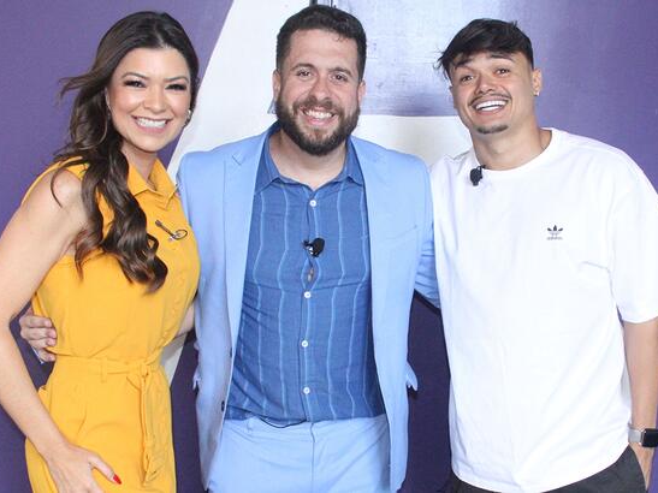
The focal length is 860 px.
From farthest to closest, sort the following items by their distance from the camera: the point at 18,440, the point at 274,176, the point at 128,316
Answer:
the point at 18,440 → the point at 274,176 → the point at 128,316

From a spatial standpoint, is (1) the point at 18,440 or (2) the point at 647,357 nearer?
(2) the point at 647,357

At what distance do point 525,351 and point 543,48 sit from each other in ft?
3.59

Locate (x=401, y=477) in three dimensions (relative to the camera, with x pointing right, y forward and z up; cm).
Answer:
(19, 227, -61)

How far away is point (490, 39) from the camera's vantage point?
87.5 inches

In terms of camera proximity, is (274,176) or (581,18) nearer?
(274,176)

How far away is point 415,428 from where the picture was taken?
2818mm

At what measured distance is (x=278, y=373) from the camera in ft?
7.15

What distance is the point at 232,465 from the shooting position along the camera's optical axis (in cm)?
222

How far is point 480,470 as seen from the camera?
211 centimetres

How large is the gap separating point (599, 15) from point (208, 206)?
139cm

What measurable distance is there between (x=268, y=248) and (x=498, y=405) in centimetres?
68

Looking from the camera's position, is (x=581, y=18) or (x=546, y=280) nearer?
(x=546, y=280)

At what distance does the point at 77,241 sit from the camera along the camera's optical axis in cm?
181

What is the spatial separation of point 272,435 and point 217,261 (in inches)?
18.6

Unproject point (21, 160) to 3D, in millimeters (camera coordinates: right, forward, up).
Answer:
(-928, 2578, 259)

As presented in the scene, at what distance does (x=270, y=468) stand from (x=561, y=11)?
164 centimetres

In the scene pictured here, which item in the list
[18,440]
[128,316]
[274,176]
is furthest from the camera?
[18,440]

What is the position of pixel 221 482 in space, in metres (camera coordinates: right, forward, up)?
(-0.28, 2.23, -0.62)

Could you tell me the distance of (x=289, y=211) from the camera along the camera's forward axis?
2.19 meters

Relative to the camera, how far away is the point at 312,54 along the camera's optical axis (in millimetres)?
2236

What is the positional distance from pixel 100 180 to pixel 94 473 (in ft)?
2.06

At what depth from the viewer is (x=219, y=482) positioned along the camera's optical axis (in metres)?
2.24
